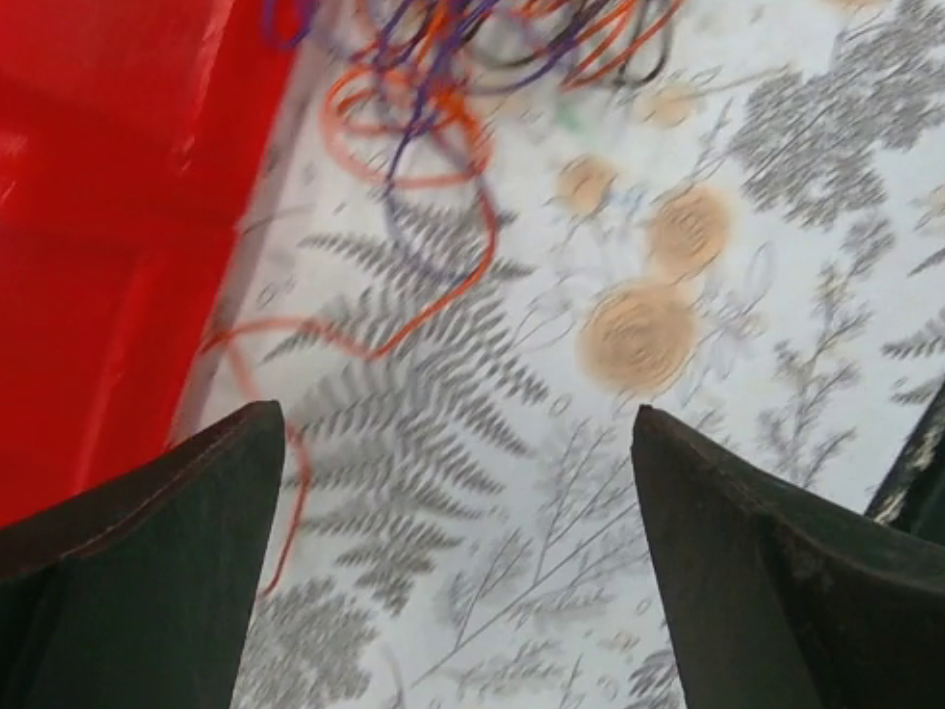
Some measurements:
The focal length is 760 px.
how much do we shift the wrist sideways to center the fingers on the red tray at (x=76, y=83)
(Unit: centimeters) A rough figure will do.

The off-center distance of the red tray at (x=76, y=83) from the gripper centerline is 12 centimeters left.

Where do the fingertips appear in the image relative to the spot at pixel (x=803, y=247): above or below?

The fingertips appear below the spot at pixel (x=803, y=247) in the image.

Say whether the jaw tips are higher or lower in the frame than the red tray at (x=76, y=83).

In the frame, the jaw tips appear lower than the red tray at (x=76, y=83).

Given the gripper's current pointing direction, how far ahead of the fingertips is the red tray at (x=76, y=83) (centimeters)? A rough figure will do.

Ignoring sideways offset, the red tray at (x=76, y=83) is ahead of the fingertips along the gripper's pointing direction by 13 centimeters.

